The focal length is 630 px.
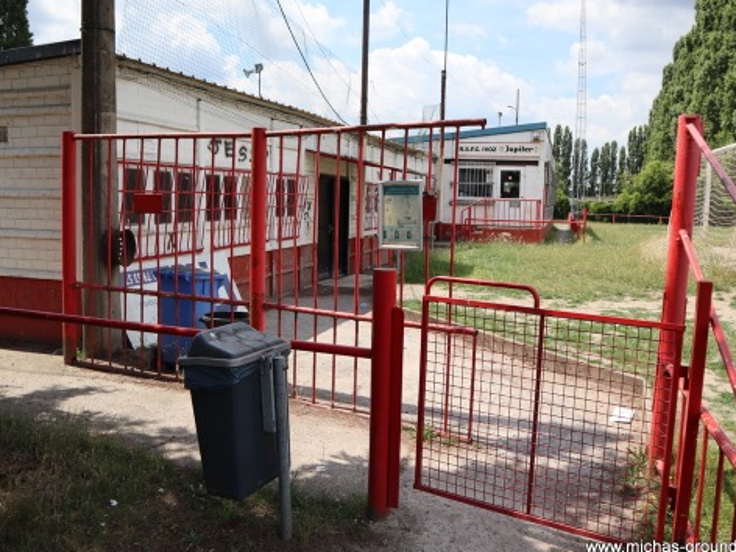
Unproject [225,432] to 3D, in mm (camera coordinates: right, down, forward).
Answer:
(-670, 735, 2966)

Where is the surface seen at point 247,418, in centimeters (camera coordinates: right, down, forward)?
(-57, 67, 298)

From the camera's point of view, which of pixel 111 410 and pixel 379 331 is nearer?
pixel 379 331

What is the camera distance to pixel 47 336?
698 centimetres

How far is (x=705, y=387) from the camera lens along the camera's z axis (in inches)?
222

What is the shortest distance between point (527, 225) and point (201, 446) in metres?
21.3

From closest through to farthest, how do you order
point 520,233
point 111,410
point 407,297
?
point 111,410 < point 407,297 < point 520,233

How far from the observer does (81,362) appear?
20.2 ft

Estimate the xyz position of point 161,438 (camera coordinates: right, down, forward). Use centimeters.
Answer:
(-141, 111, 433)

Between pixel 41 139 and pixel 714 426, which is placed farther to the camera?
pixel 41 139

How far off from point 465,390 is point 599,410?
1.17 meters

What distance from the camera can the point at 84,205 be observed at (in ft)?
20.0

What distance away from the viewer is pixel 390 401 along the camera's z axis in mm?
3290

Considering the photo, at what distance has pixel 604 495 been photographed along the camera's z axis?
3787mm

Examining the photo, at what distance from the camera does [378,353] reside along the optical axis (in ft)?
10.6

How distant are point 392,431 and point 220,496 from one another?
920 millimetres

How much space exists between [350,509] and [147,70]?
5.43 meters

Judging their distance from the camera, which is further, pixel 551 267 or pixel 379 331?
pixel 551 267

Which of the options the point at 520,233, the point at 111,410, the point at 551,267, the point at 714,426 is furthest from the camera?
the point at 520,233

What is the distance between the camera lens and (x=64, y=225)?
19.2 ft

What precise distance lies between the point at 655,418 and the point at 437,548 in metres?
1.51

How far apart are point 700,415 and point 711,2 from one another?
150ft

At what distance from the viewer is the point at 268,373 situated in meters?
3.00
